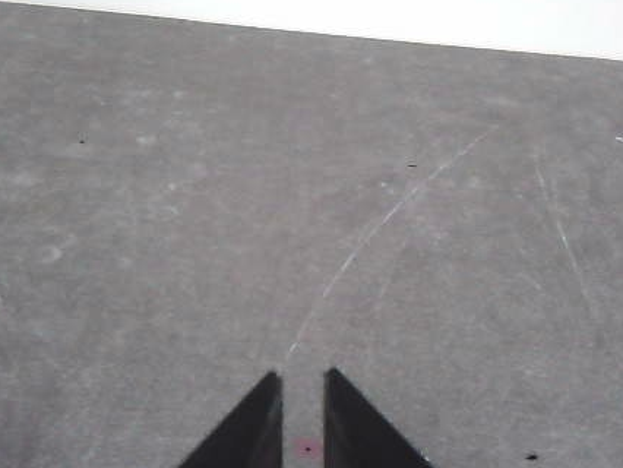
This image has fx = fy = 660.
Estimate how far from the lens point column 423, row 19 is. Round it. 0.68 m
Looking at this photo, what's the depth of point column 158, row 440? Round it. 0.25 m
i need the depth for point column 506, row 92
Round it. 0.62 m
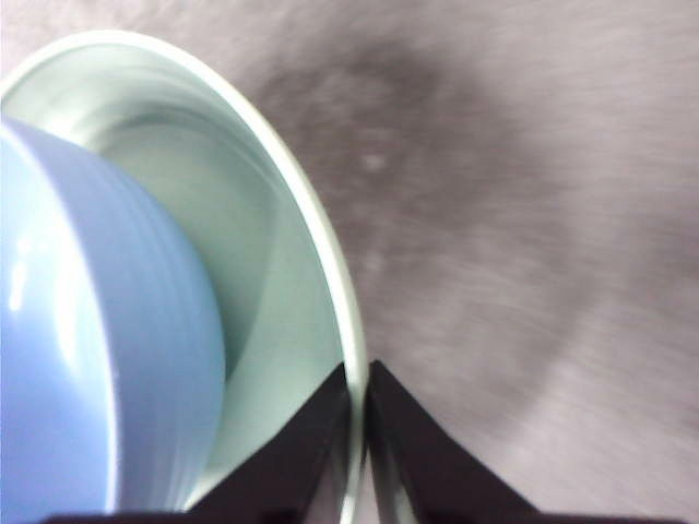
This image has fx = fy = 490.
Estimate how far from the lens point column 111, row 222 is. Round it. 0.11 m
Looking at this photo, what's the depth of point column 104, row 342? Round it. 0.10 m
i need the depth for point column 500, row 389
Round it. 0.18 m
